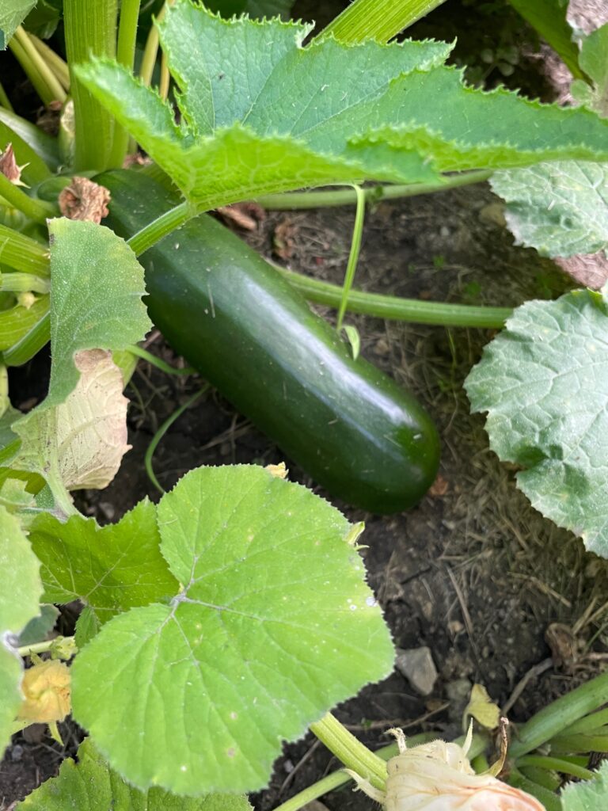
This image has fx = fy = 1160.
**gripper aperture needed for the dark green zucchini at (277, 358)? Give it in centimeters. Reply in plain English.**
The breadth of the dark green zucchini at (277, 358) is about 8.3cm.

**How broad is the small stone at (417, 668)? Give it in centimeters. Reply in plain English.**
To grasp the small stone at (417, 668), the gripper must open about 2.3cm.

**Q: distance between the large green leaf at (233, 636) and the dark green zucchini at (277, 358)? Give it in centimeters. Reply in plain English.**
In the real scene, the large green leaf at (233, 636) and the dark green zucchini at (277, 358) are separated by 27.0cm, point to point.

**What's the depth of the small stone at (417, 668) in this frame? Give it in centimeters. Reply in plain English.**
Seen from the camera, the small stone at (417, 668) lies at a depth of 82.3cm.

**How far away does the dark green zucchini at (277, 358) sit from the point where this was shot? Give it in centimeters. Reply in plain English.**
Measured from the camera, the dark green zucchini at (277, 358) is 79.6cm away.

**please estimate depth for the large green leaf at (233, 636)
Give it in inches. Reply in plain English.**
The large green leaf at (233, 636) is at a depth of 22.4in.

